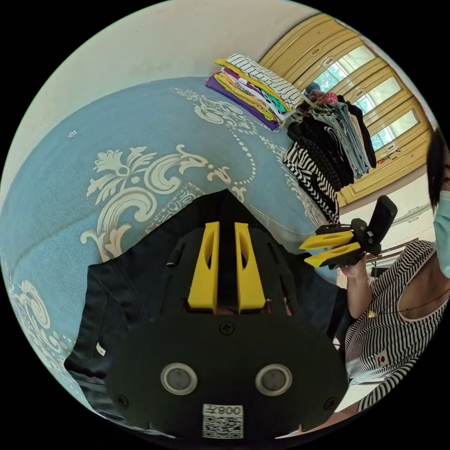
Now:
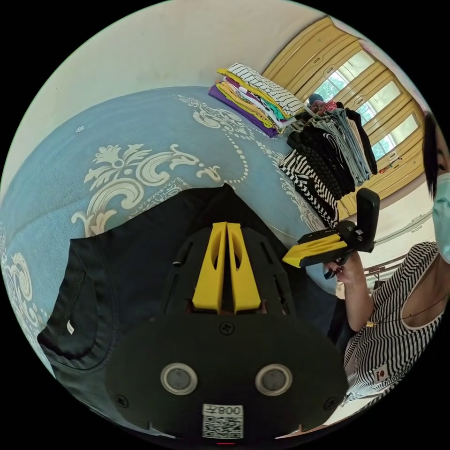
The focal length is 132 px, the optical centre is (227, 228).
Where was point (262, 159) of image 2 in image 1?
[267, 155]
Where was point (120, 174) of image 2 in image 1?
[127, 183]
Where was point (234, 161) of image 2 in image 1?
[242, 159]
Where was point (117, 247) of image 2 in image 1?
[140, 265]
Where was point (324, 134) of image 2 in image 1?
[325, 128]
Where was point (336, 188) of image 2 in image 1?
[335, 180]
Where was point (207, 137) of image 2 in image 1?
[212, 135]
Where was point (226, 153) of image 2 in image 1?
[233, 151]
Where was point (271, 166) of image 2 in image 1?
[276, 162]
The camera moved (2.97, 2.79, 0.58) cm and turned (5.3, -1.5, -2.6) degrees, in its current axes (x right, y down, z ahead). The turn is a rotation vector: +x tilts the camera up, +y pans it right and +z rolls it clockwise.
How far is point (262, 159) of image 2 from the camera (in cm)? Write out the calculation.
Same point in image 1: (267, 155)
Lens distortion: too large to triangulate
Estimated depth: about 33.8 cm
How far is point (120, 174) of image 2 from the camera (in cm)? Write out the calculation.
Same point in image 1: (127, 183)
Lens distortion: too large to triangulate
Estimated depth: about 15.6 cm
